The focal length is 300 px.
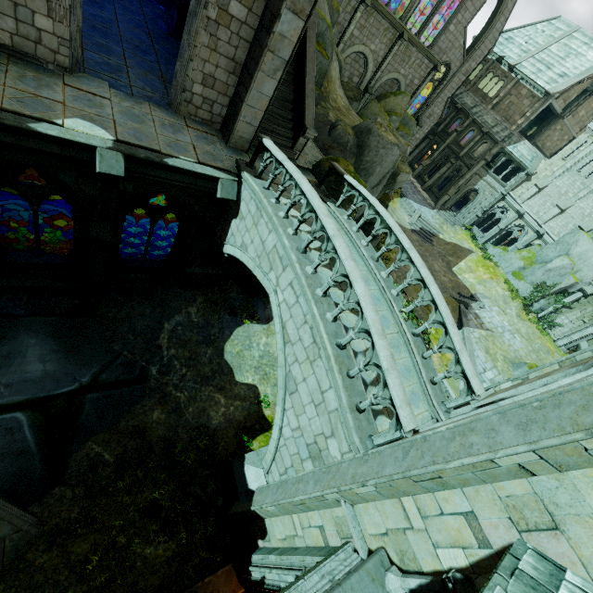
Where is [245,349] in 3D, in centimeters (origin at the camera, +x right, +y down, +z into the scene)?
(-233, 241, 1342)

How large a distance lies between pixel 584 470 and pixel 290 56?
11.1 m

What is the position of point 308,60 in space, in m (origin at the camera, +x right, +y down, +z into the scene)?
(0.44, -9.02, 11.34)

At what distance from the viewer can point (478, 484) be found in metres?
4.02

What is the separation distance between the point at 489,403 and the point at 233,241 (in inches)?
347

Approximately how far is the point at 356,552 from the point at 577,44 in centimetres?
5026

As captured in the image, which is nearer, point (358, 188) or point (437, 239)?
point (358, 188)

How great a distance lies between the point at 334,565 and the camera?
17.6ft

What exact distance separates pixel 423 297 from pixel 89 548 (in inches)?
430

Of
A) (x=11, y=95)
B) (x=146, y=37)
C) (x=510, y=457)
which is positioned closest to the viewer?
(x=510, y=457)

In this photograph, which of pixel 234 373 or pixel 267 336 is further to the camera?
pixel 267 336

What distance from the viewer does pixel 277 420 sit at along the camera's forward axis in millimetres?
8266

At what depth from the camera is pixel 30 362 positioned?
9.44m

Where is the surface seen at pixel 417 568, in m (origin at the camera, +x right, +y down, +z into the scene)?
(1.94, 4.36, 4.75)

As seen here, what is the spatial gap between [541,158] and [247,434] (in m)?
43.1

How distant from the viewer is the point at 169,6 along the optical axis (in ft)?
49.5

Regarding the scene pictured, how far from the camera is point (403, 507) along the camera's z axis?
16.2 feet

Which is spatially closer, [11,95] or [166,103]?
[11,95]

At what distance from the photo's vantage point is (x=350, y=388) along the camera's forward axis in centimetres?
634

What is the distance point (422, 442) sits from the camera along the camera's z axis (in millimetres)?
4516

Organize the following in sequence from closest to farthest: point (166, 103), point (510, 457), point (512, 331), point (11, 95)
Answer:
point (510, 457), point (11, 95), point (166, 103), point (512, 331)

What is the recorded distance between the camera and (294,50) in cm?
866

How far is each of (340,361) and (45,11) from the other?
1081cm
